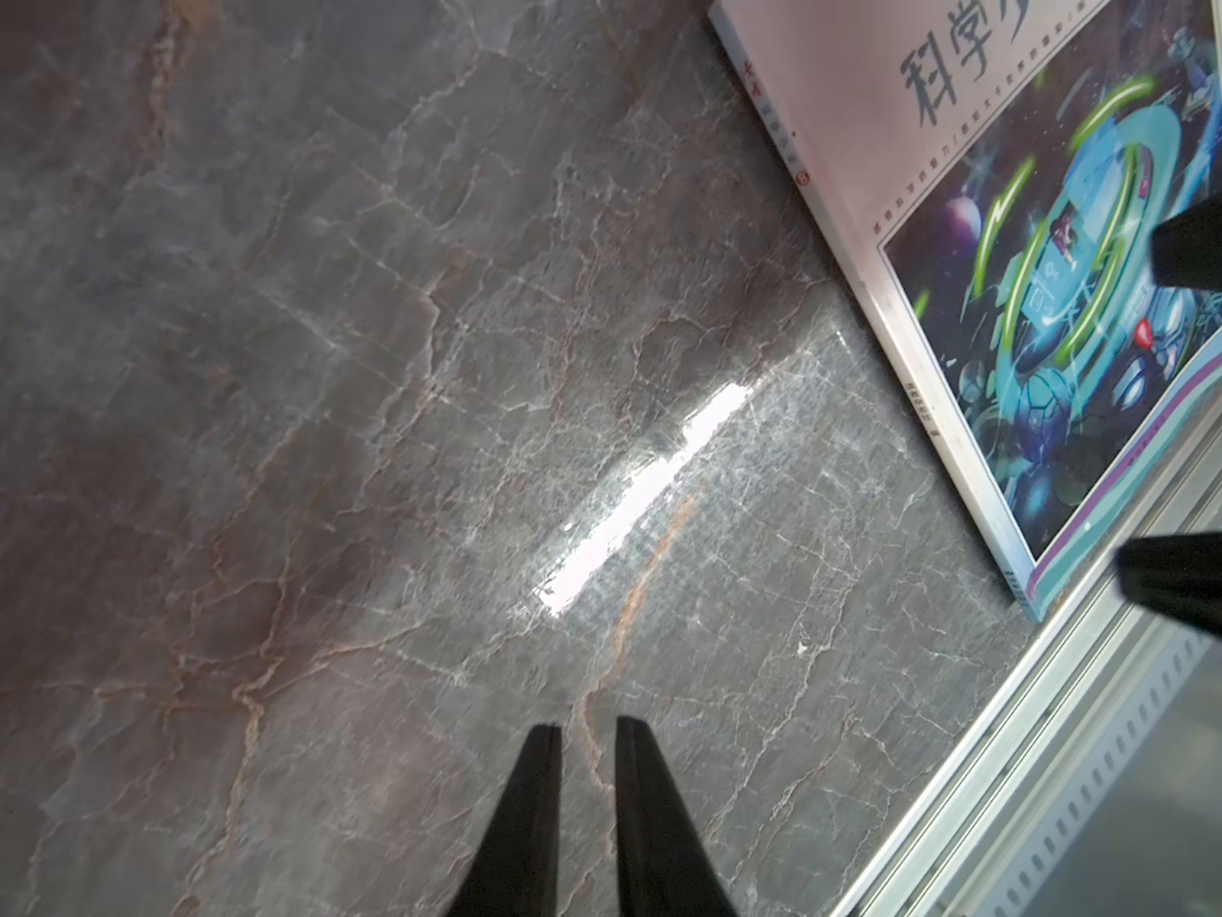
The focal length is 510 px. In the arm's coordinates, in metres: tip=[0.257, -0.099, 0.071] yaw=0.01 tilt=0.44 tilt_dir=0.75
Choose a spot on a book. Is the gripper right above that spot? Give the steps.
Book: at (994, 138)
Going straight down, the gripper lands at: (522, 599)
Error right in the picture ≈ 0.172 m
Error up in the picture ≈ 0.137 m
Picture right, in the arm's axes = (cos(yaw), sin(yaw)) = (cos(0.01), sin(0.01)) = (1.000, 0.010)
Picture up, in the arm's axes = (-sin(yaw), cos(yaw)) = (-0.010, 1.000)
Move = error right × picture right + error up × picture up = 0.172 × (1.000, 0.010) + 0.137 × (-0.010, 1.000) = (0.171, 0.139) m
Goal = tip + move = (0.257, -0.099) + (0.171, 0.139) = (0.428, 0.040) m
Distance to move = √(0.171² + 0.139²) = 0.220 m
Lined up (within 0.02 m)? 0.220 ≥ 0.02, so no
